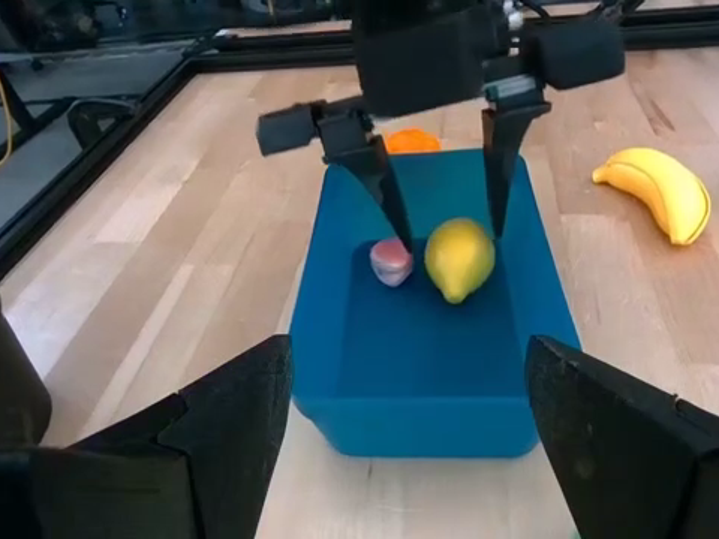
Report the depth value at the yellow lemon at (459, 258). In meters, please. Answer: 0.290 metres
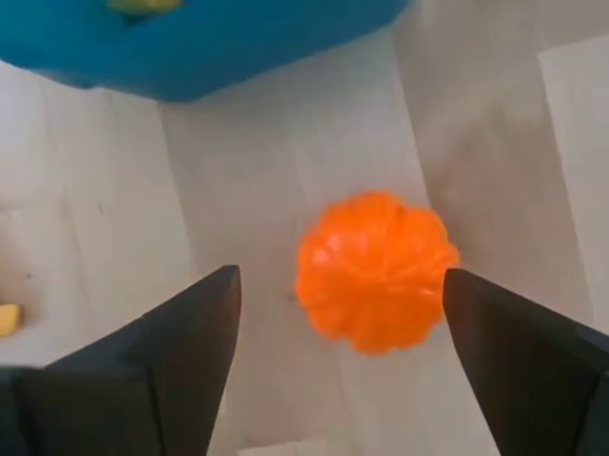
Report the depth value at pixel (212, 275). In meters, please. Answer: 0.098 metres
